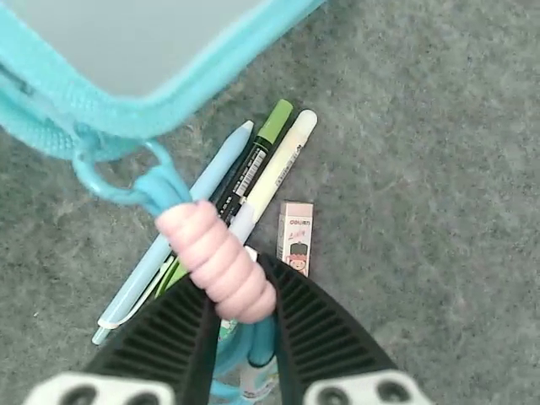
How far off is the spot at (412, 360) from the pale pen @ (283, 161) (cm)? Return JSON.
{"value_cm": 14.7}
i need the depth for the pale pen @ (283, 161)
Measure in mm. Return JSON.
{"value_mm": 212}
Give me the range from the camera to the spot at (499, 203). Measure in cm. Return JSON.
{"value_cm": 24.8}
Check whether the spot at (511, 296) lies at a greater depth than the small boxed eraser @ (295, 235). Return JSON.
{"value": true}
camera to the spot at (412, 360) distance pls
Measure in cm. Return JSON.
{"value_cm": 23.6}
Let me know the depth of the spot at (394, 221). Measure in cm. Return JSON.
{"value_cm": 23.4}
